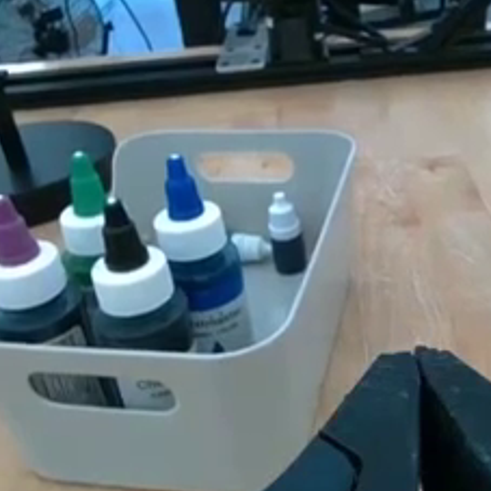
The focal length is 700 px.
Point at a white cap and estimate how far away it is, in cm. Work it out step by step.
Pixel: (133, 293)
Edge pixels: (95, 294), (170, 274)
Span in pixels = √((170 − 95)² + (294 − 274)²) = 78 px
Actual span ≈ 2.6 cm
Distance = focal length × actual span ÷ span in pixels = 700 × 2.6 ÷ 78 = 23.3 cm
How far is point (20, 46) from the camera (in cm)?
327.0
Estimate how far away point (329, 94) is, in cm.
68.6
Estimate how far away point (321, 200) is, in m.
0.390
